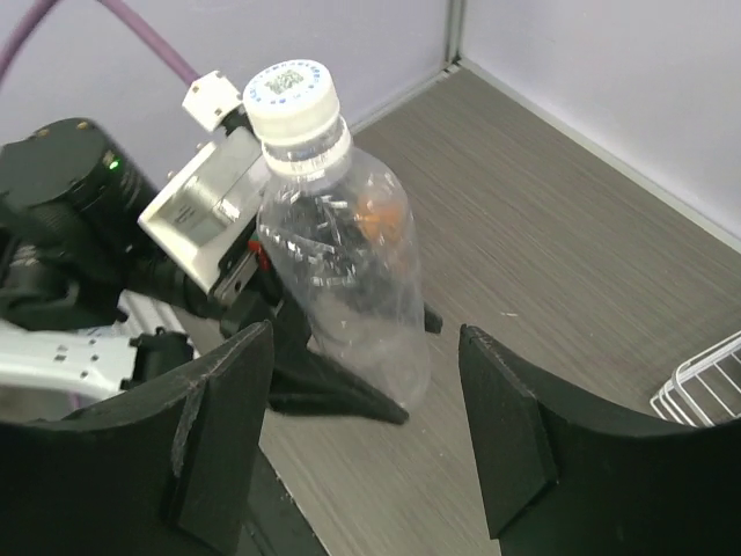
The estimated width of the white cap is 27 mm.
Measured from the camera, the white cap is 133 mm away.
